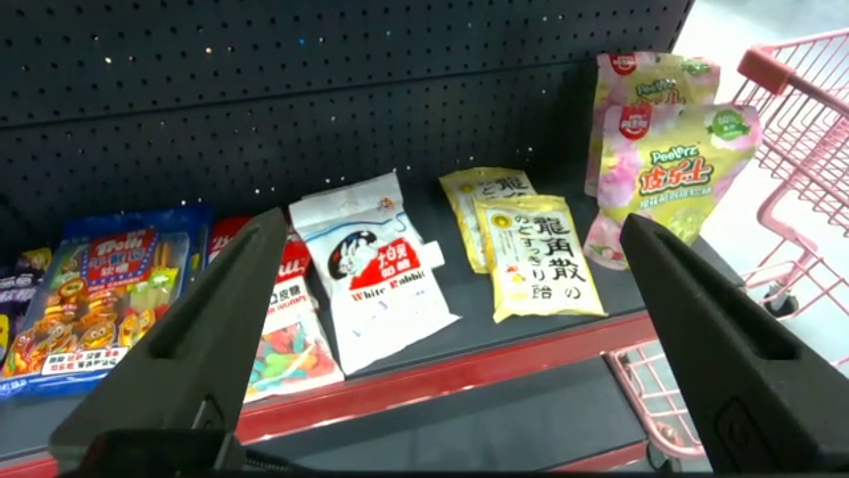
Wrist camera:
Operator: If a pan meant to centre the pink cart went the wrong way, which edge of the view would the pink cart drift toward, left or right?
Robot: right
Operator: Using clock directions with 12 straight ahead, is the pink cart nearer 3 o'clock or 9 o'clock for someone in front of the camera facing it?
Robot: 9 o'clock
